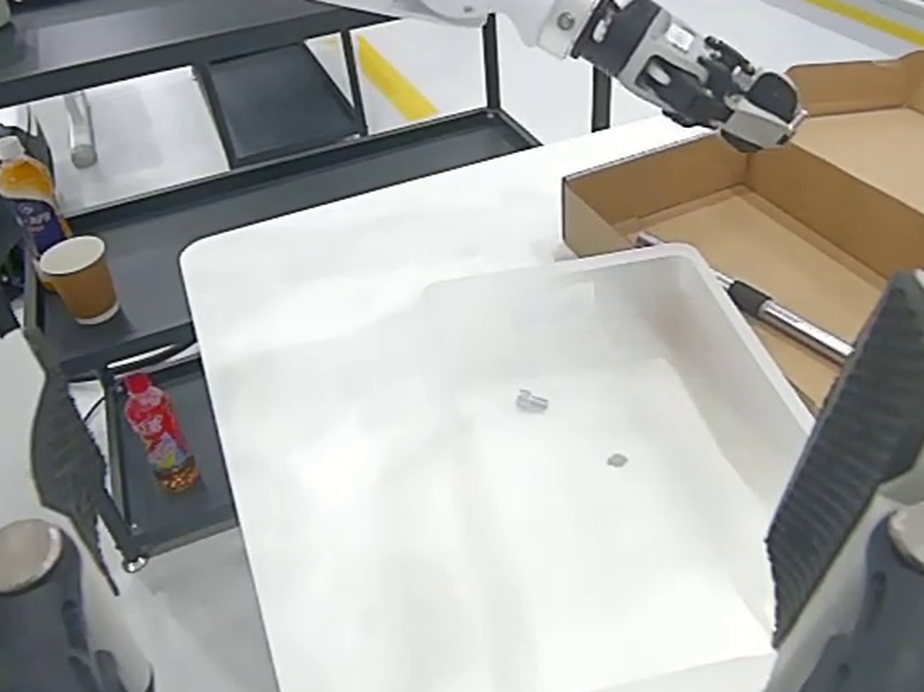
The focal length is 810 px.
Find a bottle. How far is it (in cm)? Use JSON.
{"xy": [152, 415], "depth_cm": 117.1}
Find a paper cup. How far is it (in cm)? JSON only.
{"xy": [78, 267], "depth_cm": 107.6}
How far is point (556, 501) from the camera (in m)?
0.49
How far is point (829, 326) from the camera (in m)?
0.60
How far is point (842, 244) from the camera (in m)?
0.68
